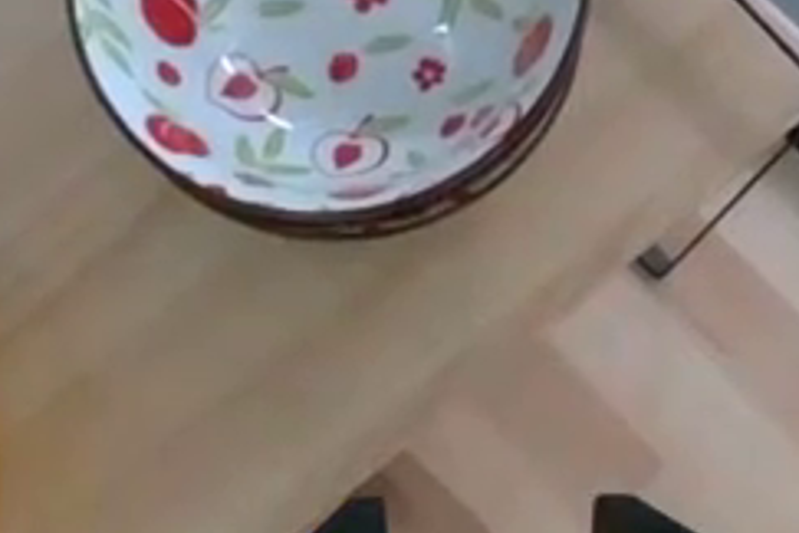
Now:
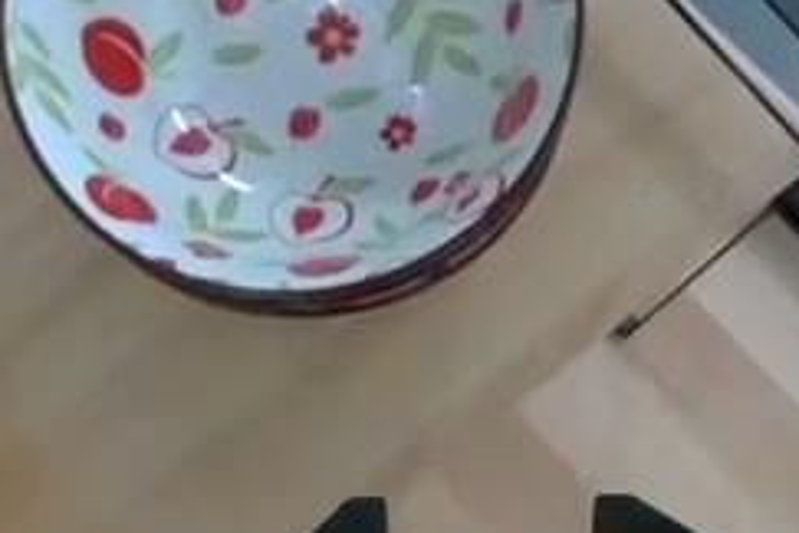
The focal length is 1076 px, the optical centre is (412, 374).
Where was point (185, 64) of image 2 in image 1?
[234, 16]
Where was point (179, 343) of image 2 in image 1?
[233, 275]
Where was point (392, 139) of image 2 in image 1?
[424, 80]
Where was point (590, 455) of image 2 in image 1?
[625, 391]
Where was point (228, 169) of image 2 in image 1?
[274, 111]
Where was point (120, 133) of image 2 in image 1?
[175, 79]
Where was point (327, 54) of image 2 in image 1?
[363, 4]
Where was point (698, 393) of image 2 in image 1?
[730, 331]
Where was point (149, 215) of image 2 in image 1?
[203, 150]
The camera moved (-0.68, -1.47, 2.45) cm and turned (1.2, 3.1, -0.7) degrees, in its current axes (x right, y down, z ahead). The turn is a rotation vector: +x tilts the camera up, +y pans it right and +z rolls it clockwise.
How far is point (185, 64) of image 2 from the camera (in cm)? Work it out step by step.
Match in image 1: (234, 16)
Lens distortion: small
Corrected for the turn = (234, 16) rotated by (-1.2, -3.1, 0.7) degrees = (179, 35)
Disparity in y = 35 - 64 = -29 px
Pixels from centre = 35 - 374 = -339 px
Depth = (focal length · move down - pixels from centre · move ahead) / disparity = (1076 · (-1.47) - (-339) · 2.45) / (-29) = (-1581.72 - (-830.55)) / (-29) = -751.17 / (-29) = 25.9 cm
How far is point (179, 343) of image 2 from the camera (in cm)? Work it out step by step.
Match in image 1: (233, 275)
Lens distortion: small
Corrected for the turn = (233, 275) rotated by (-1.2, -3.1, 0.7) degrees = (174, 294)
Disparity in y = 294 - 343 = -49 px
Pixels from centre = 294 - 374 = -80 px
Depth = (focal length · move down - pixels from centre · move ahead) / disparity = (1076 · (-1.47) - (-80) · 2.45) / (-49) = (-1581.72 - (-196)) / (-49) = -1385.72 / (-49) = 28.3 cm
